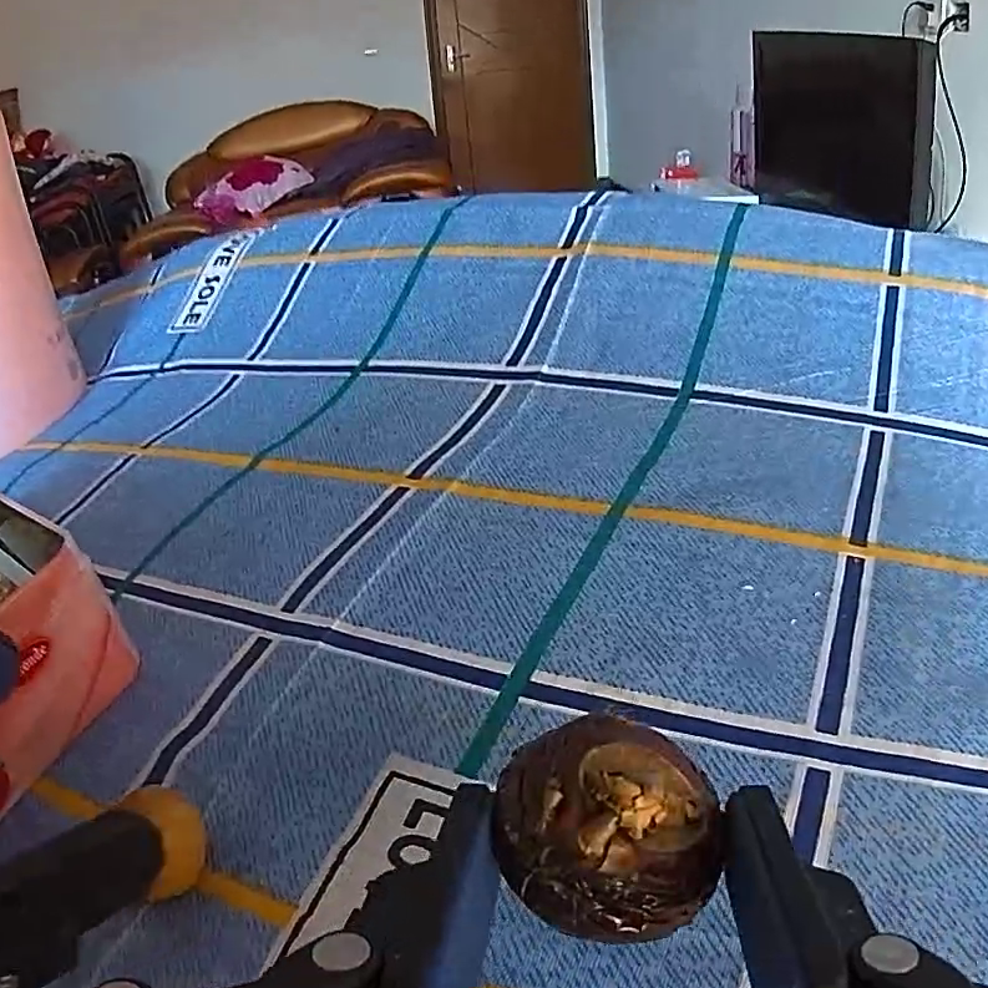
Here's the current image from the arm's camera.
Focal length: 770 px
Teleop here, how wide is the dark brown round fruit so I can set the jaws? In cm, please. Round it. 3cm
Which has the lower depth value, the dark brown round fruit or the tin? the dark brown round fruit
